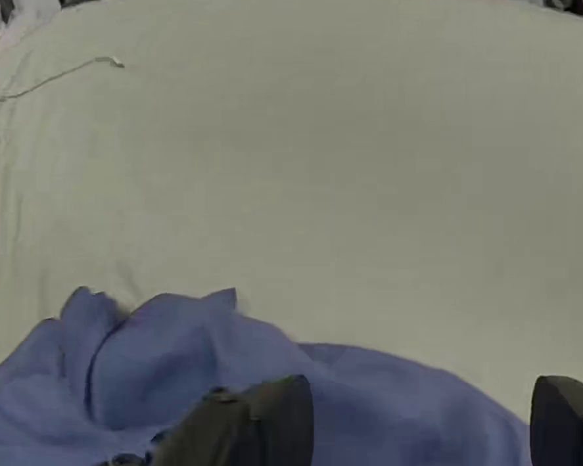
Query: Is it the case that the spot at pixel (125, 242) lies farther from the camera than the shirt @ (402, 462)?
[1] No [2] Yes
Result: 2
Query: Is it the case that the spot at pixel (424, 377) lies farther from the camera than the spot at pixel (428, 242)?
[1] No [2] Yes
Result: 1
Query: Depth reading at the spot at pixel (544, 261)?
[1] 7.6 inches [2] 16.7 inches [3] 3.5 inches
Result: 1
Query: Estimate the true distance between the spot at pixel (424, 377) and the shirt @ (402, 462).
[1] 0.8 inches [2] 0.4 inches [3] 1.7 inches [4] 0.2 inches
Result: 3
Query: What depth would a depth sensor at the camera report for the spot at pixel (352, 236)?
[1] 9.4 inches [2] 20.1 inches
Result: 1
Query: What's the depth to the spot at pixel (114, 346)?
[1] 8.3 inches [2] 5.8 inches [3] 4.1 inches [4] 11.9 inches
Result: 1
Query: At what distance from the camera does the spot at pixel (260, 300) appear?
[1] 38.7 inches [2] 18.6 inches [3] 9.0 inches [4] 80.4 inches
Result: 3
